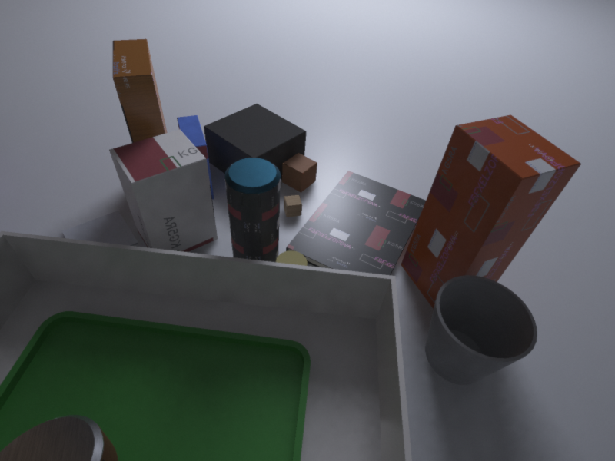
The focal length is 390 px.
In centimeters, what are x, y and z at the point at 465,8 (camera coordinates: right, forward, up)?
(51.0, 124.6, 71.9)

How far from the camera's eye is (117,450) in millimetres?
311

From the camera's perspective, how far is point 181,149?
402mm

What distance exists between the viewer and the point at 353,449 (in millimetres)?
326

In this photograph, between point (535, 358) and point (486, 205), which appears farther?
point (535, 358)

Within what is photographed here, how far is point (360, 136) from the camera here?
2.202 ft

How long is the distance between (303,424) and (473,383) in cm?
17.4

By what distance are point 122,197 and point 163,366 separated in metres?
0.264

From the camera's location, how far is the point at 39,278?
0.416 metres

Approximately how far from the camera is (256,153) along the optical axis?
1.665ft

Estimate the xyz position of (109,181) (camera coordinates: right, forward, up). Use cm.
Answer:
(-27.8, 54.3, 6.9)

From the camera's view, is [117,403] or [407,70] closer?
[117,403]

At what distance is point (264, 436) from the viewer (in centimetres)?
32.6

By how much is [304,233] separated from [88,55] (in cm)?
67.3

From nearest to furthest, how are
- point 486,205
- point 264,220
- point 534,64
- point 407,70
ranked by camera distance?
point 486,205 → point 264,220 → point 407,70 → point 534,64

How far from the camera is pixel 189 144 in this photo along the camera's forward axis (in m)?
0.409

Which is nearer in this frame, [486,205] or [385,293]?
[486,205]

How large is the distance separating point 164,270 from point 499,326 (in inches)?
13.17

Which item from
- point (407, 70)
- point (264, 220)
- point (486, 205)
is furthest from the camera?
point (407, 70)

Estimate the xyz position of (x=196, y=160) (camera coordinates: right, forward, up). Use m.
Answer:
(-0.113, 0.391, 0.071)

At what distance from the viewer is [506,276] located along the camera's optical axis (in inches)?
18.67

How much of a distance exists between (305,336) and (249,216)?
136 mm

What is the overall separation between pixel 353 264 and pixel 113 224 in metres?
0.302
